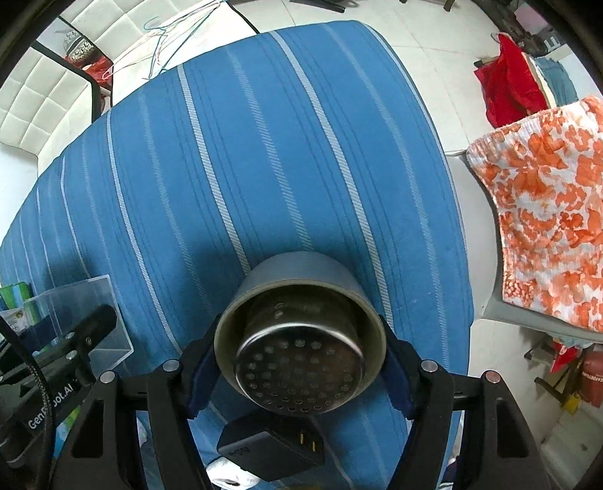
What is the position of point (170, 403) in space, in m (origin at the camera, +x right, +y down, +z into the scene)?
(-0.039, 0.046, 0.050)

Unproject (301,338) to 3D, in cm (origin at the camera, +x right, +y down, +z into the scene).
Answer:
(0.0, 3.0, 7.2)

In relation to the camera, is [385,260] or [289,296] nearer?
[289,296]

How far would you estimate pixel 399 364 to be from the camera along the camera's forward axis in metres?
0.074

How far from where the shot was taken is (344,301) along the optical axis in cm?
9.1

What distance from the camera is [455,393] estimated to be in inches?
2.24

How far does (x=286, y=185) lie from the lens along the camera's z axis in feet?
0.376

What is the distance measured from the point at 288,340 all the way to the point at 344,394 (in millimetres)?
35

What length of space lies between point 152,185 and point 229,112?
0.194 ft

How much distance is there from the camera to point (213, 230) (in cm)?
11.6

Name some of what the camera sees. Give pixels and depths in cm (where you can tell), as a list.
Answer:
- perforated metal strainer [298,372]: 7.6 cm
- grey cup [301,276]: 8.2 cm
- black power adapter [271,449]

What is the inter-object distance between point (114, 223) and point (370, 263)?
0.154 m

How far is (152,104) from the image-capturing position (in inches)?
4.24

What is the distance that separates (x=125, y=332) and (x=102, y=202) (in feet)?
0.290

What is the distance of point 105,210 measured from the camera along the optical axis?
0.361 ft

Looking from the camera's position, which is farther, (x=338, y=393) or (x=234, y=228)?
(x=234, y=228)

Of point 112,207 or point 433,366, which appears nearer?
point 433,366

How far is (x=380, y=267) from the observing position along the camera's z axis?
12.2 centimetres
